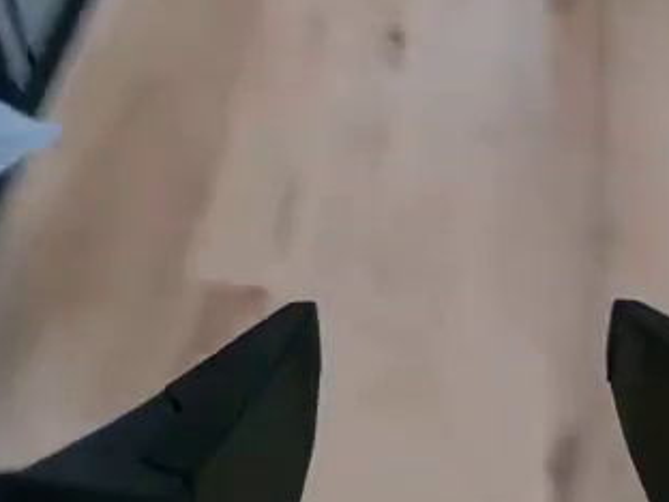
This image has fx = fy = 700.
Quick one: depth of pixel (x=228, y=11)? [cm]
41.9 cm
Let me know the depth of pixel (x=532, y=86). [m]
0.403 m
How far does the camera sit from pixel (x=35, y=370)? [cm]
32.0 cm
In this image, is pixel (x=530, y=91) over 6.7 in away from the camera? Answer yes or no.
yes
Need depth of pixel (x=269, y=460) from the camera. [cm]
7.8 cm
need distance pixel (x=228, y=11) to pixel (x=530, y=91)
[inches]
7.4 in
